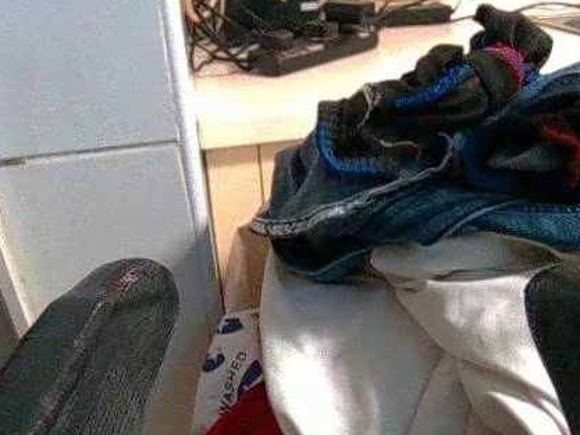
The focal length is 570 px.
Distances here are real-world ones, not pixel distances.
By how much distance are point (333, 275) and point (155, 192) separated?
0.14 meters

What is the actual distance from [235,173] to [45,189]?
0.31 metres

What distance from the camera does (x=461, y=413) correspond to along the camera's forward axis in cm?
24.1

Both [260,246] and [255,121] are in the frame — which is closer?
[260,246]

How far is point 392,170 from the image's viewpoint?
0.29 meters

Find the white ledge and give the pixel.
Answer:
(270, 97)

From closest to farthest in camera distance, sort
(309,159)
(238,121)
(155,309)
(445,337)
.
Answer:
(155,309)
(445,337)
(309,159)
(238,121)

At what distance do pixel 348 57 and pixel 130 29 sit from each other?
1.647 ft

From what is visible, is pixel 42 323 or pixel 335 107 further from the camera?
pixel 335 107

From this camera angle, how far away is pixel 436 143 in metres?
0.30

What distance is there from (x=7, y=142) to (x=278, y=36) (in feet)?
1.55

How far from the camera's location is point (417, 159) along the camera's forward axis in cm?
29.8

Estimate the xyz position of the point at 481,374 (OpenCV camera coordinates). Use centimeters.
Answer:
(8.3, 6.8, 23.8)

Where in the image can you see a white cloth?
[408, 431]

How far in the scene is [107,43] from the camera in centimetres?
32.6

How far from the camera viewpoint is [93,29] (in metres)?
0.32

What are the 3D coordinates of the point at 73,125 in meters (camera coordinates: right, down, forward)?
(-0.130, -0.055, 0.343)

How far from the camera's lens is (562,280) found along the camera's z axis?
0.09 m

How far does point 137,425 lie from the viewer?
8.4 centimetres
